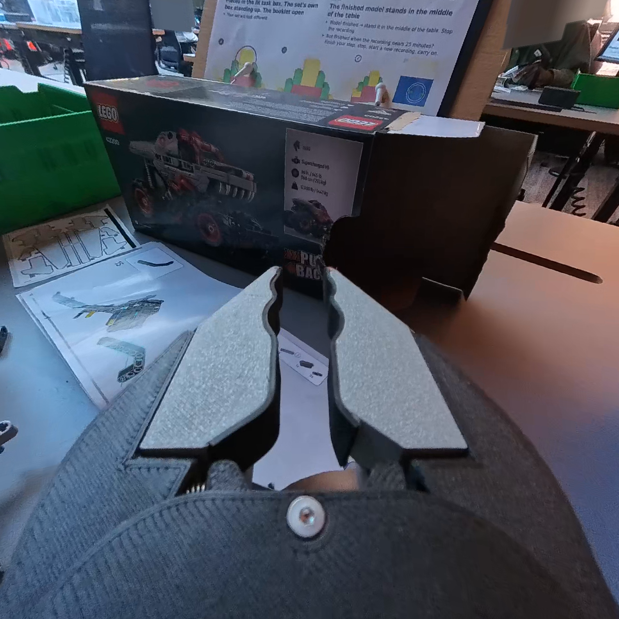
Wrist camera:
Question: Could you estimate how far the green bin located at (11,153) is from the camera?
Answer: Roughly 30.3 centimetres

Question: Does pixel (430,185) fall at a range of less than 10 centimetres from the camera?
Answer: No

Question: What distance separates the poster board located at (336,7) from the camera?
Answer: Roughly 30.5 centimetres

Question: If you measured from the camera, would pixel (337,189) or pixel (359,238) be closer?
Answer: Pixel (337,189)

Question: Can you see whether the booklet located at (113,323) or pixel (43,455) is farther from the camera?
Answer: The booklet located at (113,323)

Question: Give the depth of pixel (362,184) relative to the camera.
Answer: Roughly 20.2 centimetres

